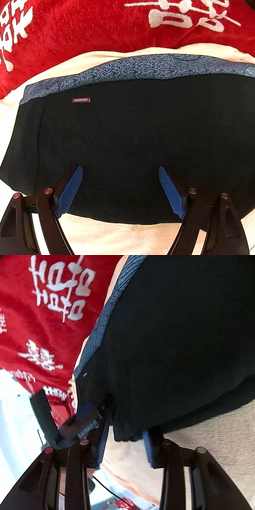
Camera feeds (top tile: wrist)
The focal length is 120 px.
farther from viewpoint the spot at column 50, row 197 vs the pants @ column 129, row 137: the pants @ column 129, row 137
measured depth of the spot at column 187, row 101: 0.11 meters
closer: the spot at column 116, row 140 or the spot at column 85, row 92: the spot at column 116, row 140
